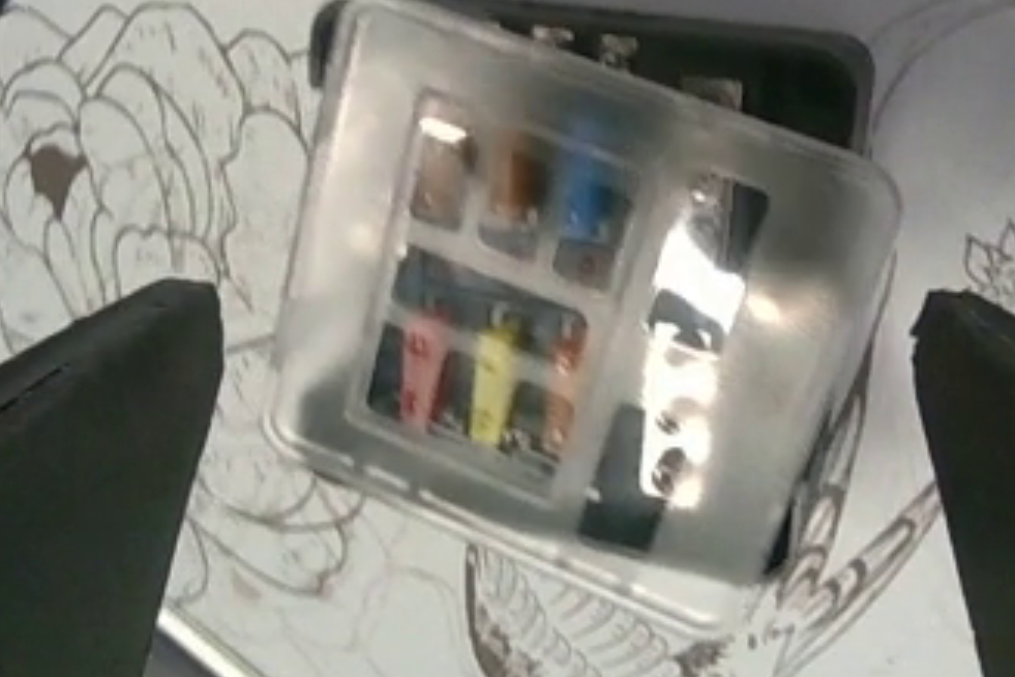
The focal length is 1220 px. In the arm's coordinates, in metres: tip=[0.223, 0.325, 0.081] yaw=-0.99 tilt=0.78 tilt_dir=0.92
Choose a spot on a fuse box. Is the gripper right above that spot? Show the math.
Fuse box: pixel (591, 271)
Spot straight below the gripper: (619, 256)
Gap right in the image ≈ -0.004 m
Gap up in the image ≈ -0.003 m
Image right, in the arm's axes = (cos(yaw), sin(yaw)) = (cos(-0.99), sin(-0.99)) = (0.549, -0.836)
Image up, in the arm's axes = (-sin(yaw), cos(yaw)) = (0.836, 0.549)
Move = gap right × image right + gap up × image up = -0.004 × (0.549, -0.836) + (-0.003) × (0.836, 0.549) = (-0.005, 0.002) m
New position = tip + move = (0.223, 0.325) + (-0.005, 0.002) = (0.218, 0.327) m
Distance to move = √((-0.005)² + 0.002²) = 0.005 m
Lined up (within 0.02 m)? 0.005 < 0.02, so yes
